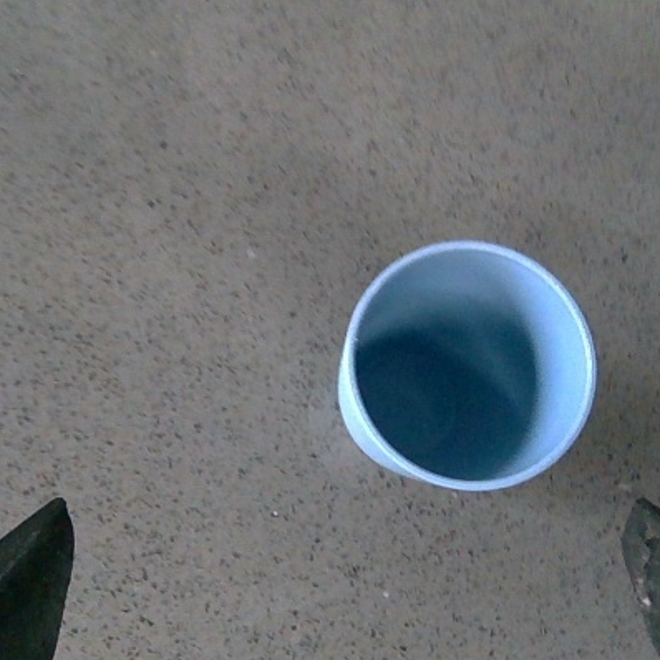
Does the TCP fall short of the blue cup seen at x=466, y=365 after 10 centimetres along its heading? (yes/no)
Yes.
Determine if the blue cup seen at x=466, y=365 is positioned left of the end effector. (yes/no)
No.
